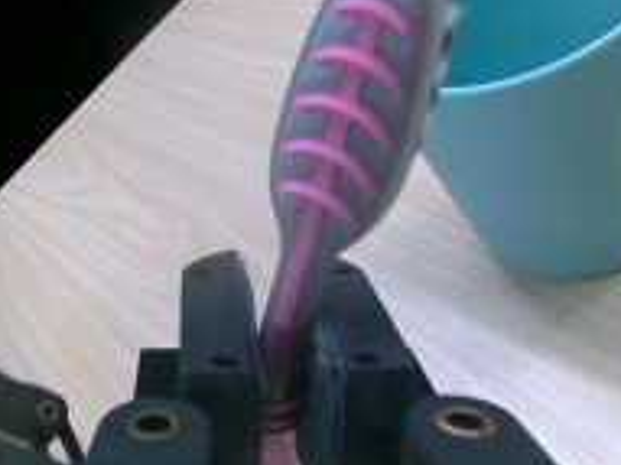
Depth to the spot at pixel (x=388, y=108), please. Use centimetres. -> roughly 8.2cm
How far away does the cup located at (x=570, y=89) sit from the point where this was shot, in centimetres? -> roughly 18.7cm
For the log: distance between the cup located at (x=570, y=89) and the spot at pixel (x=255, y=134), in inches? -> roughly 9.4in
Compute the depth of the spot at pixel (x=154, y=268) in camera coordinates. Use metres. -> roughly 0.372m
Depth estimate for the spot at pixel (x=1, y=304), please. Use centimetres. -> roughly 41.9cm
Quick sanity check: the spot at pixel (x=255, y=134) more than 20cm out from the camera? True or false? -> true
